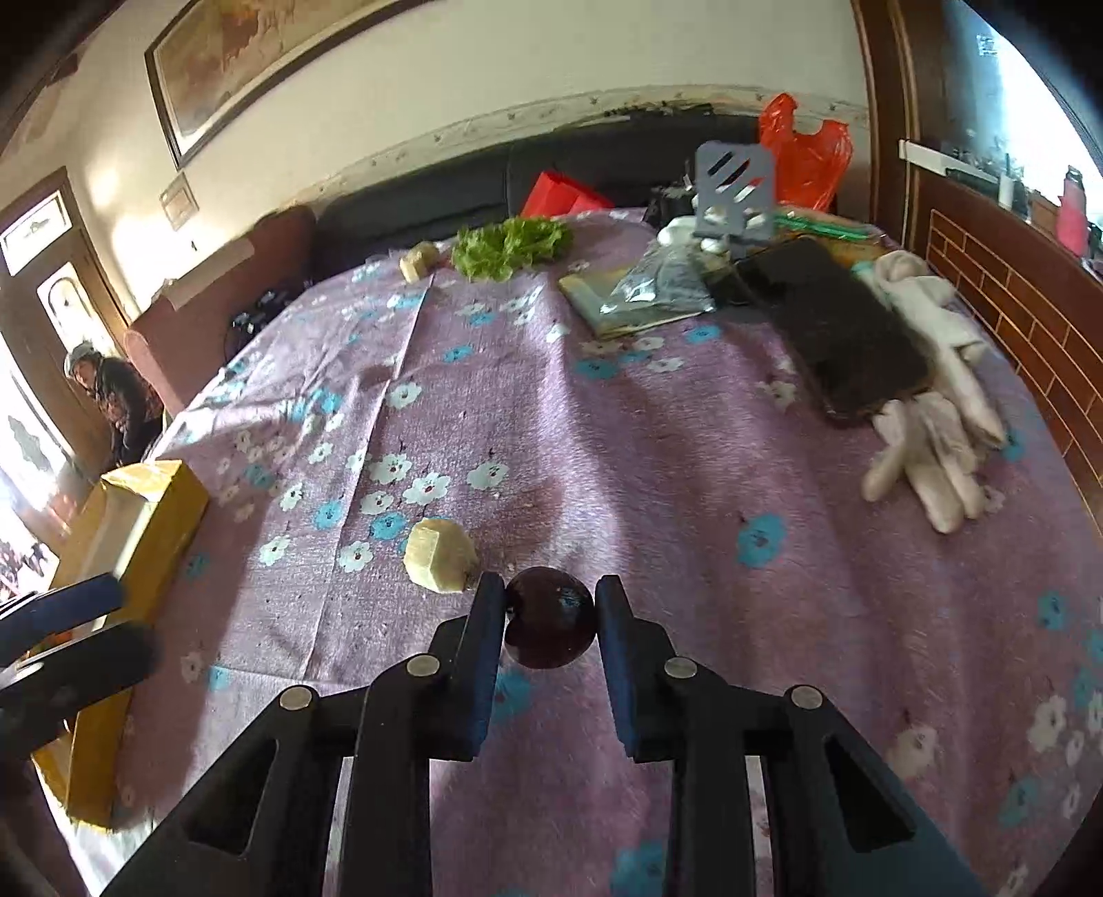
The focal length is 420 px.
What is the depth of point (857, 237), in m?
0.224
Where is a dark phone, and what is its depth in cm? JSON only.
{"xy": [835, 332], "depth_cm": 19.6}
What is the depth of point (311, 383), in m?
0.343
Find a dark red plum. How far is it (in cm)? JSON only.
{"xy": [552, 625], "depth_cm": 10.8}
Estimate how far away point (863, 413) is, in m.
0.172
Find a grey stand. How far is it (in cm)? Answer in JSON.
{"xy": [735, 187], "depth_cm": 22.2}
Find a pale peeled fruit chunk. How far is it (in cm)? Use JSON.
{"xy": [442, 556], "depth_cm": 16.3}
